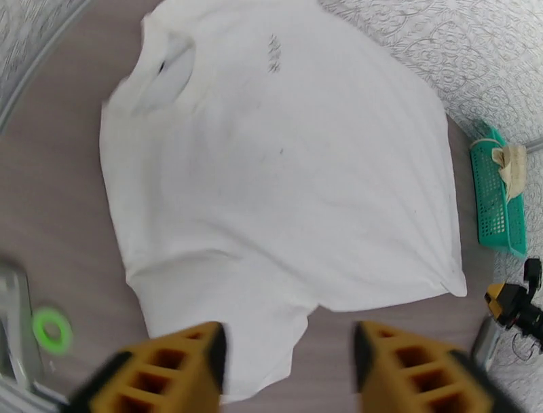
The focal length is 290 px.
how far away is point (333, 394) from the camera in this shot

about 314 mm

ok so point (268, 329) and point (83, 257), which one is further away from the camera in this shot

point (268, 329)

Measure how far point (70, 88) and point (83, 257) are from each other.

about 187 mm

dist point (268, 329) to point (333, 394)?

about 150 mm

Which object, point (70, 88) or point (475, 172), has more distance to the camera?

point (475, 172)

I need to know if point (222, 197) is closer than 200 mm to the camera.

nope

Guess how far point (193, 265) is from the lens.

about 270 mm

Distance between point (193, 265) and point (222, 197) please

about 80 mm

